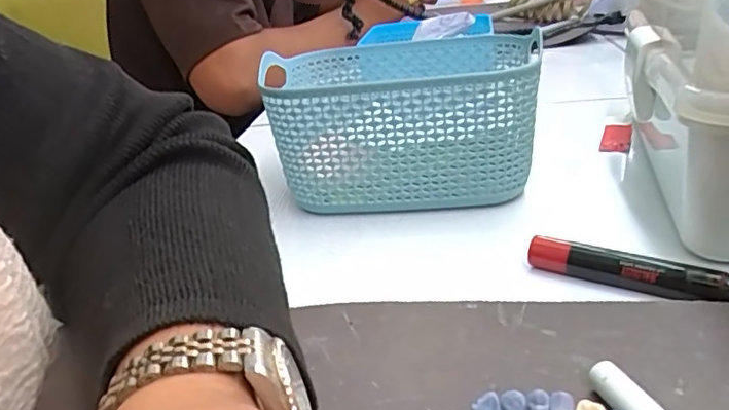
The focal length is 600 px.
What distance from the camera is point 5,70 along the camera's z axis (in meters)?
0.225

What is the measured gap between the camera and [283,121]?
349mm

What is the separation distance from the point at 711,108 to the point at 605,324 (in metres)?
0.101

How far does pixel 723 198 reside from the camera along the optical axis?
0.278m

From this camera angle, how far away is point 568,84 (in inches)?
30.72

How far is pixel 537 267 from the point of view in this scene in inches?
11.39

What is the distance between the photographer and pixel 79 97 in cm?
25.0

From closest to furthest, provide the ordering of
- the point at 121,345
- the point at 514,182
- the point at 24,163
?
1. the point at 121,345
2. the point at 24,163
3. the point at 514,182

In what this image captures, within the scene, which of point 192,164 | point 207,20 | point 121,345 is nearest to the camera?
point 121,345

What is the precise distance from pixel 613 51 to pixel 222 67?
0.479 metres

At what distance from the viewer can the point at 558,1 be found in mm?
883

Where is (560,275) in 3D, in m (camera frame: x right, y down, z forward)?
(0.093, 0.034, 0.284)

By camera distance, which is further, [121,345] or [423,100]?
[423,100]

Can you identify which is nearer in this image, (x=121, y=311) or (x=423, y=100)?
(x=121, y=311)

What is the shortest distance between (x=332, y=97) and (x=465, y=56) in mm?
141

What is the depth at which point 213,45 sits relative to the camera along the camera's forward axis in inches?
26.51

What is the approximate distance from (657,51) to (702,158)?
0.313ft

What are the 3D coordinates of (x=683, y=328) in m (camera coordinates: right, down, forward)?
(0.124, 0.048, 0.232)

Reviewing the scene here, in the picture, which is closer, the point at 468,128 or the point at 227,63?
the point at 468,128

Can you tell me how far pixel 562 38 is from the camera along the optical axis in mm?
782

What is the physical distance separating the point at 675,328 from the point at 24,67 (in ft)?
0.891

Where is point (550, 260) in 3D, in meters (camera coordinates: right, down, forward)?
(0.088, 0.026, 0.282)

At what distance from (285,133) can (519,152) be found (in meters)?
0.136
